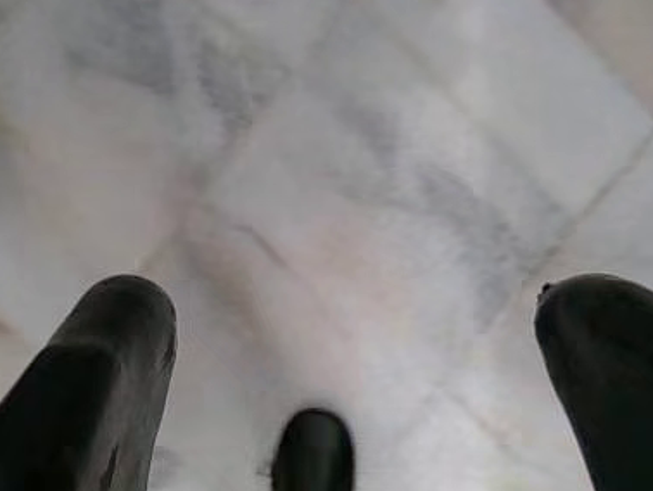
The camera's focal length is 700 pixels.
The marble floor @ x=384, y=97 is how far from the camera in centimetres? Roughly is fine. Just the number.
65
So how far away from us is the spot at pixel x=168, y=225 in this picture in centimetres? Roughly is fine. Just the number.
64
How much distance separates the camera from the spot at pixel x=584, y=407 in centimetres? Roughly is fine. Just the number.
9
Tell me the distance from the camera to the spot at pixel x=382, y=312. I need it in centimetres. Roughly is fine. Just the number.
64
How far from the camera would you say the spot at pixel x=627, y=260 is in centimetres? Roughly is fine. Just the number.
64
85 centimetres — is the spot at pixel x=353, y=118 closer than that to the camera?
Yes.
